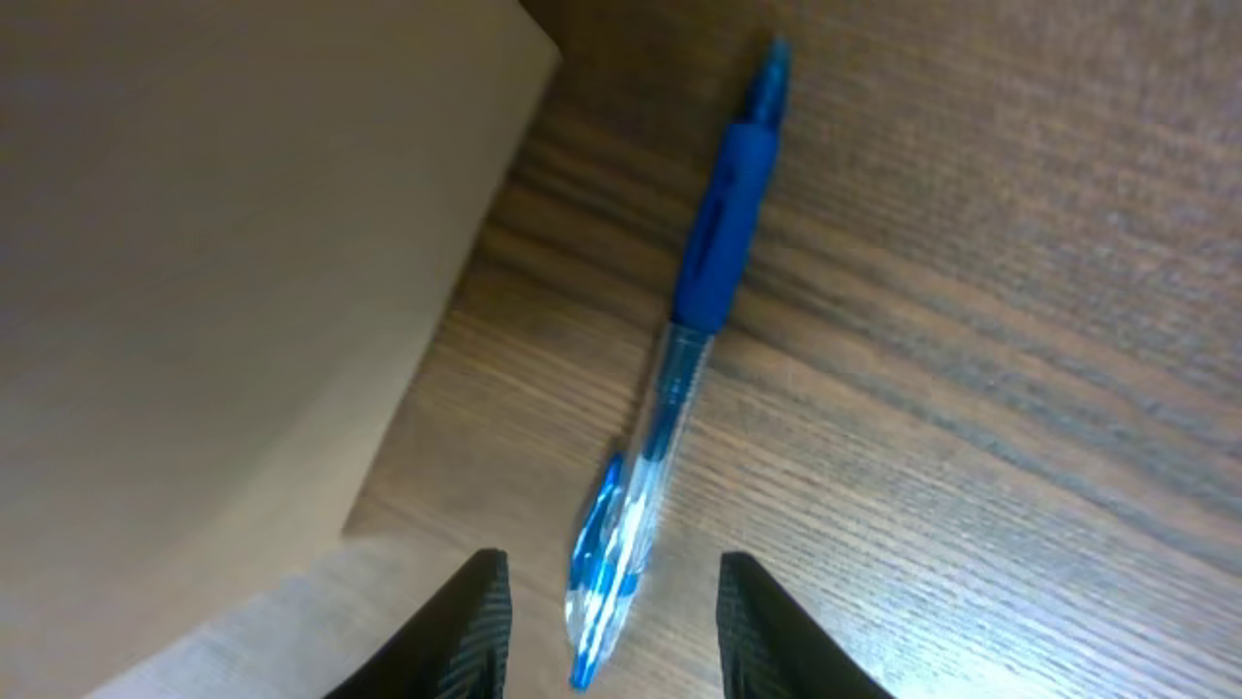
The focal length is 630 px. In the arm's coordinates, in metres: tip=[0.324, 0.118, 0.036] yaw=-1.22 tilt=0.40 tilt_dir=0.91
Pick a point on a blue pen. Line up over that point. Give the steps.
Blue pen: at (623, 515)
Spot straight below the gripper: (660, 490)
Offset right in the picture ≈ -0.008 m
Offset up in the picture ≈ -0.005 m
Picture right, in the arm's axes = (cos(yaw), sin(yaw)) = (cos(-1.22), sin(-1.22)) = (0.344, -0.939)
Picture up, in the arm's axes = (-sin(yaw), cos(yaw)) = (0.939, 0.344)
Move = offset right · picture right + offset up · picture up = -0.008 · (0.344, -0.939) + (-0.005) · (0.939, 0.344) = (-0.007, 0.006) m
Target = tip + move = (0.324, 0.118) + (-0.007, 0.006) = (0.317, 0.124) m
Length of the move = √((-0.007)² + 0.006²) = 0.009 m
Lined up already (within 0.02 m)? 0.009 < 0.02, so yes
